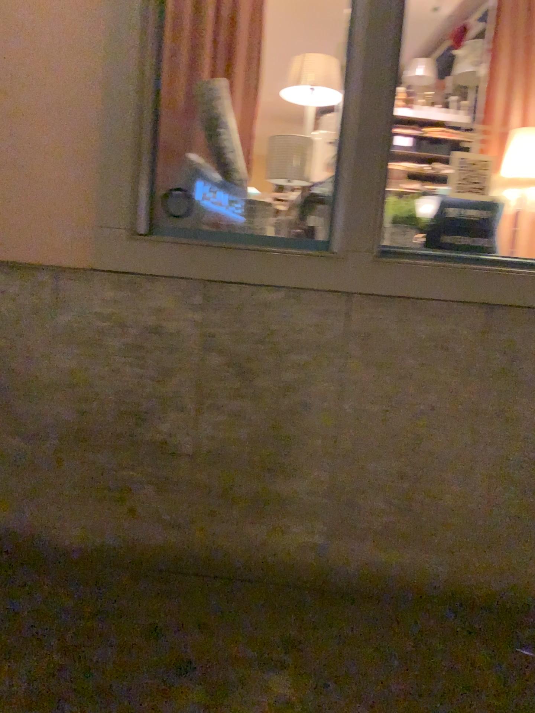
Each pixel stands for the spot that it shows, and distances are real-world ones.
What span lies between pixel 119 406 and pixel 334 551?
1.12 m

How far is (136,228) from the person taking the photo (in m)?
2.46

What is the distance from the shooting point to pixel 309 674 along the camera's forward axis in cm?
205

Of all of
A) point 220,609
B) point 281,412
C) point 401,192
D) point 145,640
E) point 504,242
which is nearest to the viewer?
point 145,640

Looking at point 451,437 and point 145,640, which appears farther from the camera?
point 451,437

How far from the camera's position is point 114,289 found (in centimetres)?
246

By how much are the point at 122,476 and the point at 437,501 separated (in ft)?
4.50

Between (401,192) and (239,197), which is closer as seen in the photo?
(239,197)

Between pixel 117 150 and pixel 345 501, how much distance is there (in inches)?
69.4

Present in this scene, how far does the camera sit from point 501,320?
2.57 meters

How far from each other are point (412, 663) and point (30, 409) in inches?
70.6

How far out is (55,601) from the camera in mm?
2209

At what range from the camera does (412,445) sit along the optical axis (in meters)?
2.58

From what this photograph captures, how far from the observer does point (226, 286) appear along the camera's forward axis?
2486 millimetres

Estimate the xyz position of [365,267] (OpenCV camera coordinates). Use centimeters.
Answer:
(42, -35, 252)

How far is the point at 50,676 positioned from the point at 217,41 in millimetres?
2740

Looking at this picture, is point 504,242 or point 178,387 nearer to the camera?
point 178,387

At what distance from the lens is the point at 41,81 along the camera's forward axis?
93.7 inches

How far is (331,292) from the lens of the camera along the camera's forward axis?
99.0 inches

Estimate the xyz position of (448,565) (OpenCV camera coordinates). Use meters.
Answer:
(0.81, 0.97, 2.64)

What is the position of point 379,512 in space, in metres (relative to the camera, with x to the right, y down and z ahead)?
(0.49, 0.72, 2.60)

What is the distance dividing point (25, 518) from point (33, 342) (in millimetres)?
746

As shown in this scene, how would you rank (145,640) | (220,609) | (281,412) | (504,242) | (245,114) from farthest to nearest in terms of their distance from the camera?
(245,114)
(504,242)
(281,412)
(220,609)
(145,640)
